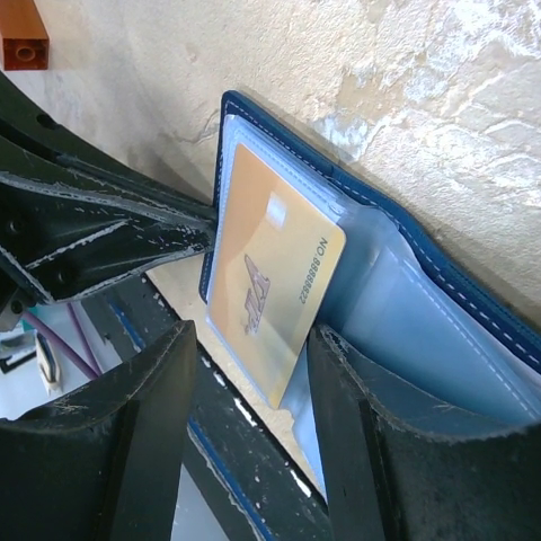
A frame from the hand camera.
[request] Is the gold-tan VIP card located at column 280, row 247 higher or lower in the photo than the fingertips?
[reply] The gold-tan VIP card located at column 280, row 247 is higher in the photo.
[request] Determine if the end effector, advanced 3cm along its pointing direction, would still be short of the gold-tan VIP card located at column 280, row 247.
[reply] no
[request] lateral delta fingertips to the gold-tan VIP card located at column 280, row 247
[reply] Roughly 1.0cm to the right for the gold-tan VIP card located at column 280, row 247.
